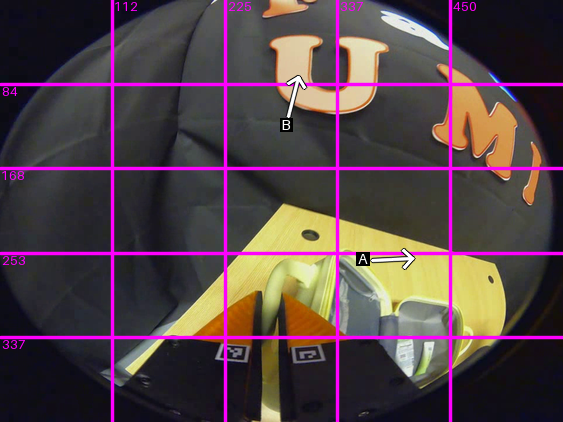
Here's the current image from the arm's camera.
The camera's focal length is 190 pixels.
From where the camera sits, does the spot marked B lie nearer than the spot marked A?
yes

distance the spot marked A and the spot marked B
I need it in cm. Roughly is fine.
77 centimetres

